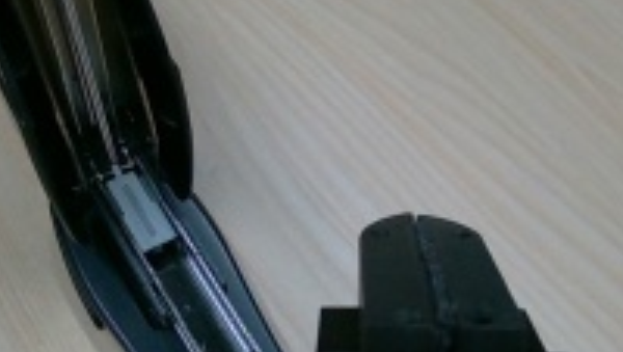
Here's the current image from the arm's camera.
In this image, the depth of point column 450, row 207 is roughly 28.3 centimetres.
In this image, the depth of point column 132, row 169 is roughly 22.8 centimetres.
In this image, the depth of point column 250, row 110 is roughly 30.3 centimetres.
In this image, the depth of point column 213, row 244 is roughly 23.9 centimetres.
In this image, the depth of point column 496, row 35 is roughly 34.6 centimetres.
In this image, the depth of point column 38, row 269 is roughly 25.1 centimetres.
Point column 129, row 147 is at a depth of 22.6 centimetres.
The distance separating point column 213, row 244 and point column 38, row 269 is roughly 6.7 centimetres.
